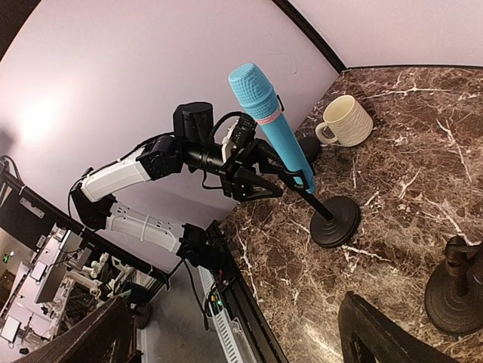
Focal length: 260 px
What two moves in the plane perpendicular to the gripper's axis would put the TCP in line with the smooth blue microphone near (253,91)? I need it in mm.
19 mm right / 61 mm up

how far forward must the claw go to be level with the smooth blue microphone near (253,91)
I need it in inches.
8.4 in

